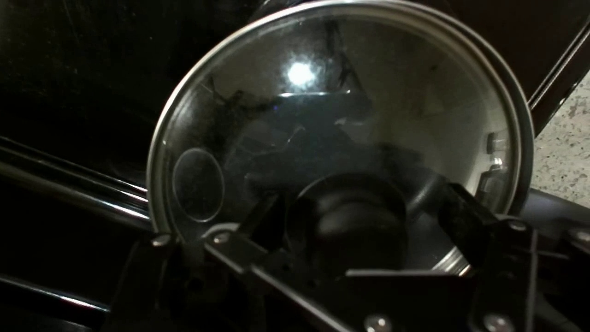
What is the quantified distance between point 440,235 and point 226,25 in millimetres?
195

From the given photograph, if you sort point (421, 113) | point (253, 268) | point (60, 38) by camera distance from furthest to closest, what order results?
point (60, 38)
point (421, 113)
point (253, 268)

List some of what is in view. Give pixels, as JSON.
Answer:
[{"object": "lid", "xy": [322, 129]}]

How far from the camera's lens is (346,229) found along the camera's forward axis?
0.15m

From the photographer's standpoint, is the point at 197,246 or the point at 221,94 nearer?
the point at 197,246

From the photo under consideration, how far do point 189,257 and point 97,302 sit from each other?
0.17m

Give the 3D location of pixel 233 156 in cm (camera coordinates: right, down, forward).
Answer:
(-3.3, -0.6, 17.6)

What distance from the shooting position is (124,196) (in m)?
0.28

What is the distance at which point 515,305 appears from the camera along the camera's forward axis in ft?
0.25

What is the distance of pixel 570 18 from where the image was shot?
23.6 cm

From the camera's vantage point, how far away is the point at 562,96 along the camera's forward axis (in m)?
0.26

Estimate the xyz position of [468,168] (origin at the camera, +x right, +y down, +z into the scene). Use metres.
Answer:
(0.091, 0.001, 0.179)

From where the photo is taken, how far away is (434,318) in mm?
81

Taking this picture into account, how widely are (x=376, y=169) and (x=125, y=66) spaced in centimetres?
19.8

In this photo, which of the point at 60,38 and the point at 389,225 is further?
the point at 60,38

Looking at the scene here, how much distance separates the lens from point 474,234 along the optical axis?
0.410 feet

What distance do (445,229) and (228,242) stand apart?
95 millimetres

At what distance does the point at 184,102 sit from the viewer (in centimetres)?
16.4
